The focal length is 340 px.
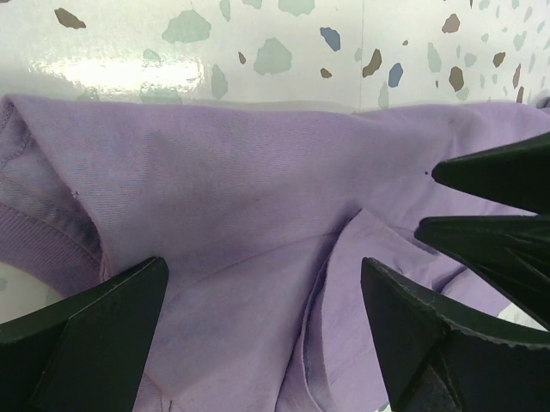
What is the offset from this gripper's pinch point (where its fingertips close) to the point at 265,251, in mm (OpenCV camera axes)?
(1, -2, 27)

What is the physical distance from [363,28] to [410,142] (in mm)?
74

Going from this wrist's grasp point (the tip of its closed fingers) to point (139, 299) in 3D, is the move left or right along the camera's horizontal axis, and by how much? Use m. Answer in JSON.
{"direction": "left", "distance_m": 0.042}

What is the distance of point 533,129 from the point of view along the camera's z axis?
11.79 inches

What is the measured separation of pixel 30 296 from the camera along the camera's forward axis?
126 mm

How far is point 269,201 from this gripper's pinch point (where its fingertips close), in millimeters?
33

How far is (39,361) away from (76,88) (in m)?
0.093

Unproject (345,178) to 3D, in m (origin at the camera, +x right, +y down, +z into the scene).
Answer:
(0.037, -0.017, 0.191)

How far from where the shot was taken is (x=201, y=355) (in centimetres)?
16.1

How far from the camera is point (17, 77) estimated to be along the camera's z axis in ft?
0.357

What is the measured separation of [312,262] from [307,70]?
0.103m

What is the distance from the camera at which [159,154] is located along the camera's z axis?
12.1 cm

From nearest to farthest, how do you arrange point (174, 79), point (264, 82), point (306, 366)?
point (174, 79) → point (264, 82) → point (306, 366)

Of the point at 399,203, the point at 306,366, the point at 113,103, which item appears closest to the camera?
the point at 113,103

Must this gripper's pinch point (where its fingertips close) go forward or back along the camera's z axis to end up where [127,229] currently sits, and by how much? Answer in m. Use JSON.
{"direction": "back", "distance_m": 0.030}

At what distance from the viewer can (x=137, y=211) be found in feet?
0.389

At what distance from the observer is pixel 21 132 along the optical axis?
0.103m

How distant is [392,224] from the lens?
0.752 feet

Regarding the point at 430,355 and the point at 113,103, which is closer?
the point at 430,355

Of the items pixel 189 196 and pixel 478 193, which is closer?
pixel 189 196

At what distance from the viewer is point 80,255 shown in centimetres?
12.0

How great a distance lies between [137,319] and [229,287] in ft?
0.184

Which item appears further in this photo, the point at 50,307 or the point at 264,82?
the point at 264,82

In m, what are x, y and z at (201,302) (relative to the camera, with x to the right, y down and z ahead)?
(-0.038, 0.045, 0.159)

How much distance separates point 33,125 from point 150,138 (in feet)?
0.110

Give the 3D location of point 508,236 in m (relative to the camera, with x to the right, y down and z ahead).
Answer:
(0.090, 0.011, 0.131)

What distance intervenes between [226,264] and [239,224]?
2.2 centimetres
